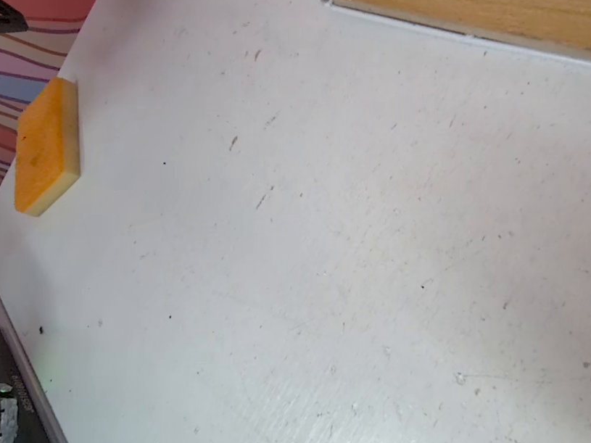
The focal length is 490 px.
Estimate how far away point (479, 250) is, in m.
0.224
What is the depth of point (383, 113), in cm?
27.6
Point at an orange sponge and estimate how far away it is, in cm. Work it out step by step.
Pixel: (46, 129)
Edges: (46, 208), (51, 79)
Apparent span = sqrt((51 - 46)^2 + (208 - 79)^2) = 129 px
Actual span ≈ 12.2 cm
Distance from the camera = focal length * actual span / apparent span = 490 * 12.2 / 129 = 46.3 cm
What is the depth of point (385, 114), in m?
0.275
